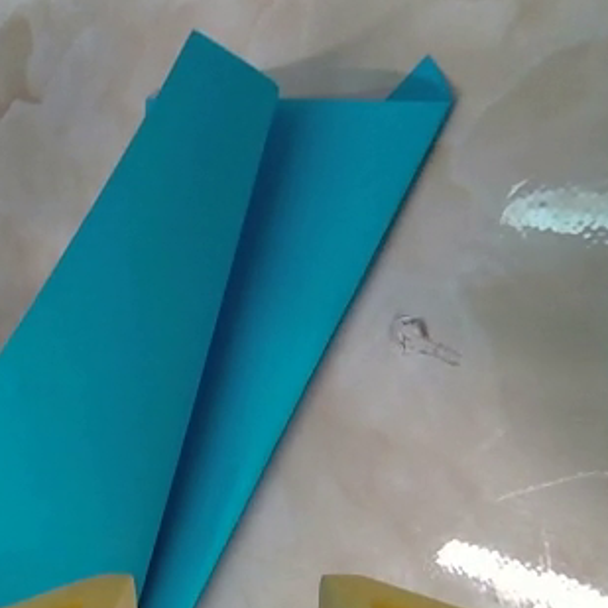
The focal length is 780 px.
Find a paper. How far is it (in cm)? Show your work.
Pixel: (113, 453)
Opposite edges: (60, 263), (302, 391)
Apparent span = sqrt((302 - 60)^2 + (391 - 263)^2) = 274 px
Actual span ≈ 5.2 cm
Distance = focal length * actual span / apparent span = 780 * 5.2 / 274 = 14.8 cm
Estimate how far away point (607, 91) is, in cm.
10.1
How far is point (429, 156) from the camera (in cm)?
12.3
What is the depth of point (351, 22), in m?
0.13
